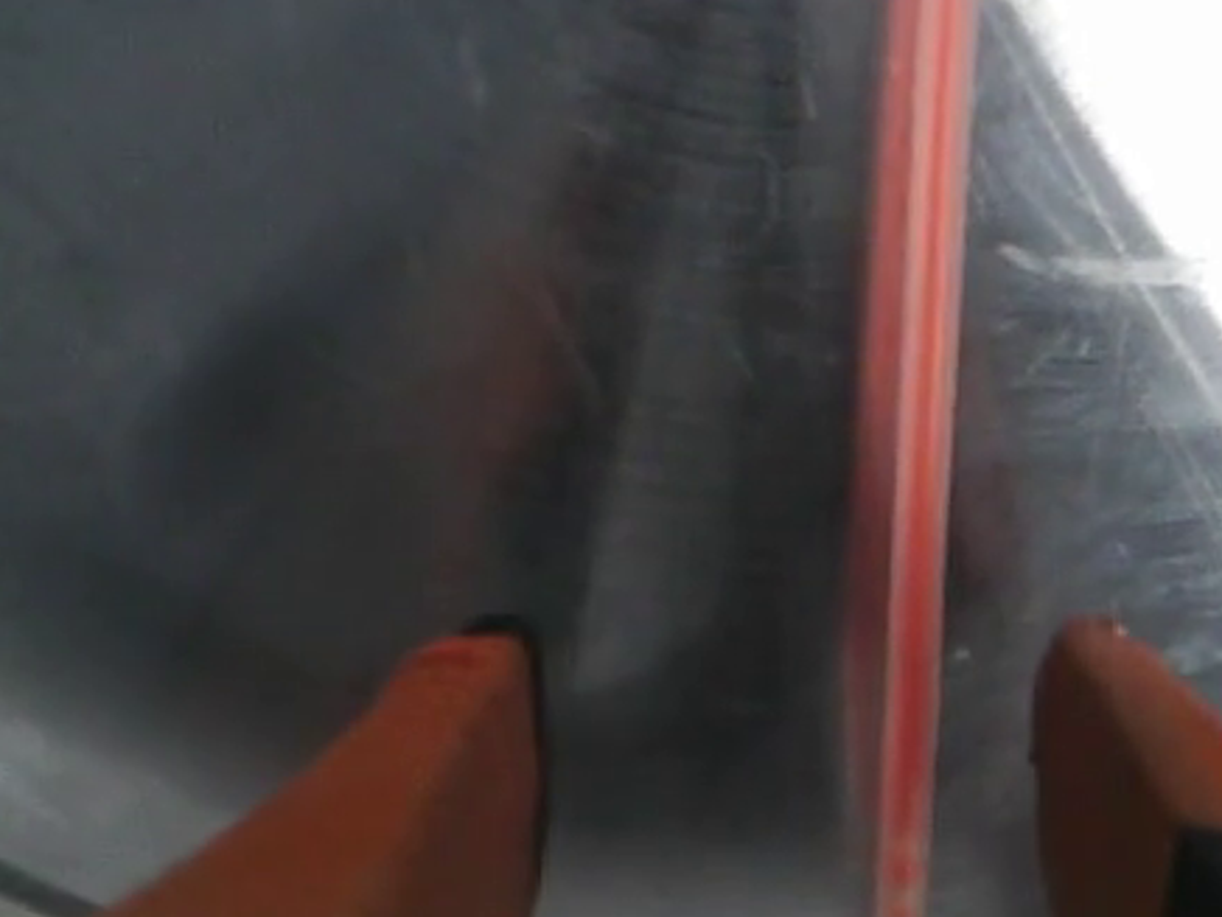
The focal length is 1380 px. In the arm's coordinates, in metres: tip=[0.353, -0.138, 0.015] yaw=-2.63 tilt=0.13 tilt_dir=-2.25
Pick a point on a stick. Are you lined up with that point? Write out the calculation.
Stick: pixel (912, 385)
Where the gripper would land: (780, 598)
Error right in the image ~ 0.013 m
Error up in the image ~ 0.023 m
Image right, in the arm's axes = (cos(yaw), sin(yaw)) = (cos(-2.63), sin(-2.63)) = (-0.872, -0.490)
Image up, in the arm's axes = (-sin(yaw), cos(yaw)) = (0.490, -0.872)
Move = error right * image right + error up * image up = 0.013 * (-0.872, -0.490) + 0.023 * (0.490, -0.872) = (0.000, -0.026) m
Target = tip + move = (0.353, -0.138) + (0.000, -0.026) = (0.353, -0.164) m
Distance to move = sqrt(0.000**2 + (-0.026)**2) = 0.026 m
Lined up (within 0.02 m)? 0.026 >= 0.02, so no
